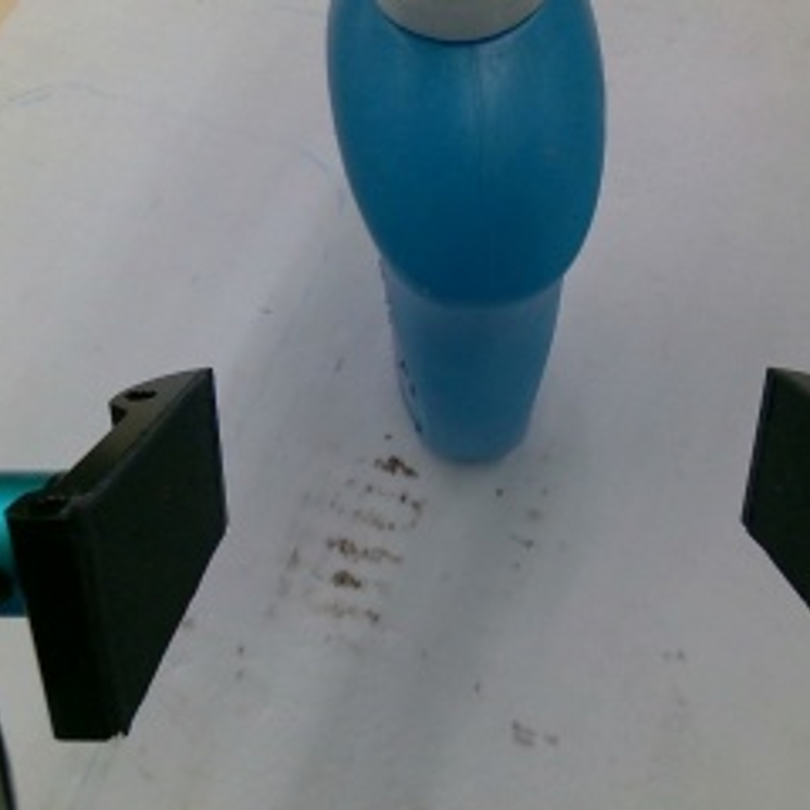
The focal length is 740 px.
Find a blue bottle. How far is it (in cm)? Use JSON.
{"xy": [464, 75], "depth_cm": 12.5}
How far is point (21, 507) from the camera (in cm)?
7.3
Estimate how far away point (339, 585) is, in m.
0.265
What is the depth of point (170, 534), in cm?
9.0
